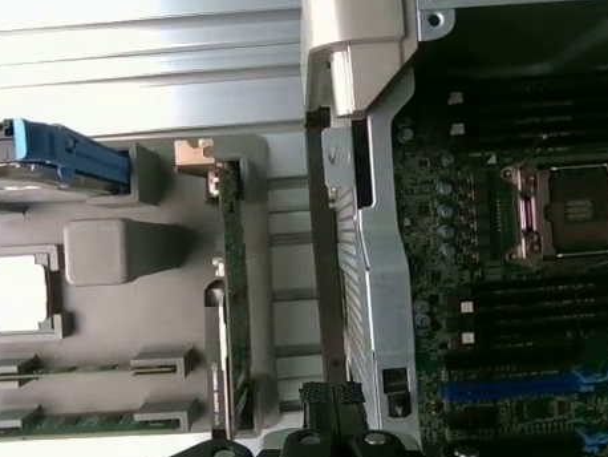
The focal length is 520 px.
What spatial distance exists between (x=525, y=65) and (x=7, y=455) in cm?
45.0

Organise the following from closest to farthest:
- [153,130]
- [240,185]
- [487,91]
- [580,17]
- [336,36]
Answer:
[336,36] → [580,17] → [240,185] → [487,91] → [153,130]

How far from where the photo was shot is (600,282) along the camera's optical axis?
1.160 ft

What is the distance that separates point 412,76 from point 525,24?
0.282 feet

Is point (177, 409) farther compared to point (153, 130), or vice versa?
point (153, 130)

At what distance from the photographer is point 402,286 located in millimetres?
204

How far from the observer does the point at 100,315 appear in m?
0.363

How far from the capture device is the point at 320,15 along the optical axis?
208mm

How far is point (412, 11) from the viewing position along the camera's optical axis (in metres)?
0.206

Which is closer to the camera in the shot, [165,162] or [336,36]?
[336,36]

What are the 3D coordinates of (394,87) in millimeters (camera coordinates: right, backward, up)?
(38, -219, 59)

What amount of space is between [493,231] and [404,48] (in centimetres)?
18.7

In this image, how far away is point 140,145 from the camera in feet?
1.101

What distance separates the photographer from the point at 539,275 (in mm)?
353

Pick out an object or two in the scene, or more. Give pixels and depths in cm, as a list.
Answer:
- stick [72,420]: 35.6 cm
- processor socket [574,207]: 35.2 cm

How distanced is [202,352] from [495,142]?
247mm

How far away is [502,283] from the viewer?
0.353 metres

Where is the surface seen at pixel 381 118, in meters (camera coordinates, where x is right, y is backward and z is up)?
(0.033, -0.220, 0.046)
